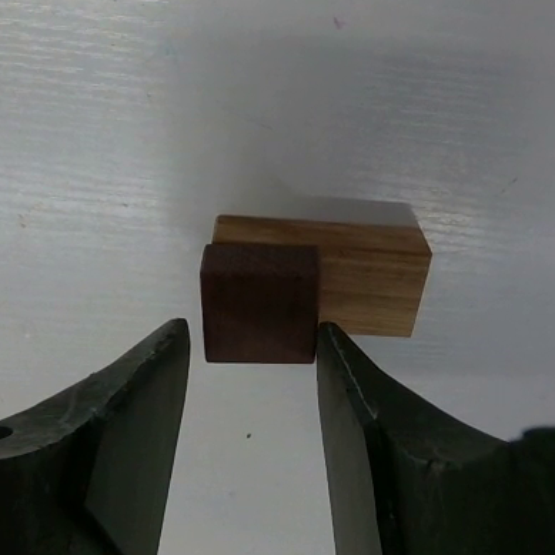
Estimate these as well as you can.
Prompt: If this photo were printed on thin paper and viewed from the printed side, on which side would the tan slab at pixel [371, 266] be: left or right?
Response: right

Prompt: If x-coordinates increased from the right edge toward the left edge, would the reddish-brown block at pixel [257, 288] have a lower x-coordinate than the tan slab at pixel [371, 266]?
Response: no

